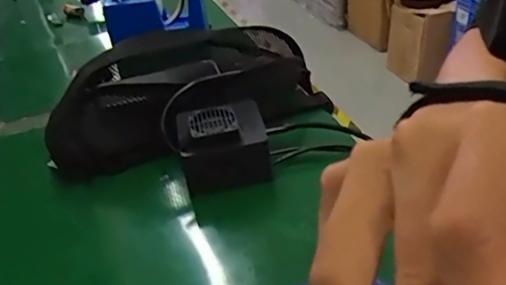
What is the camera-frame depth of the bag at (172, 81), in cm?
55.7
